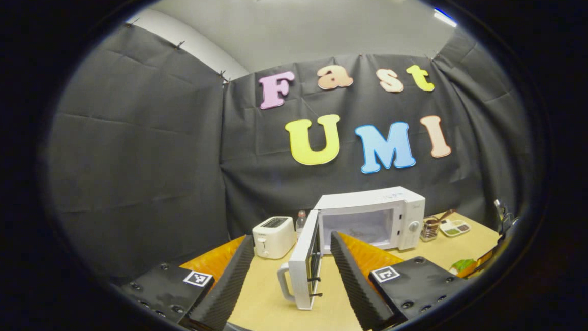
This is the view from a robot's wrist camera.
- Out of the small bottle located at (x=301, y=220) and the spot at pixel (x=371, y=81), which one is the farther away?
- The spot at pixel (x=371, y=81)
- Where along the depth axis is the white toaster located at (x=273, y=237), counting from the camera? No need to be exact.
- 61 centimeters
- between the white microwave located at (x=370, y=218) and the spot at pixel (x=257, y=44) which is further from camera
- The spot at pixel (x=257, y=44)
- How long would a straight line from the small bottle located at (x=301, y=220) to the white toaster located at (x=273, y=237) be? No need to be exact.
- 16 centimeters
- Please tell me the depth of the spot at pixel (x=246, y=52) as seen from the camera. No need to be exact.
- 202 centimeters
- Work out how far the spot at pixel (x=237, y=271) is from the camera's viewpoint. No need to be exact.
- 9 centimeters
- The spot at pixel (x=207, y=90) and the spot at pixel (x=288, y=259): which is further from the camera?
- The spot at pixel (x=207, y=90)
- Measure the straight-line distance from the spot at pixel (x=288, y=259) to the white microwave located at (x=370, y=218). No need to be exact.
- 44 centimeters
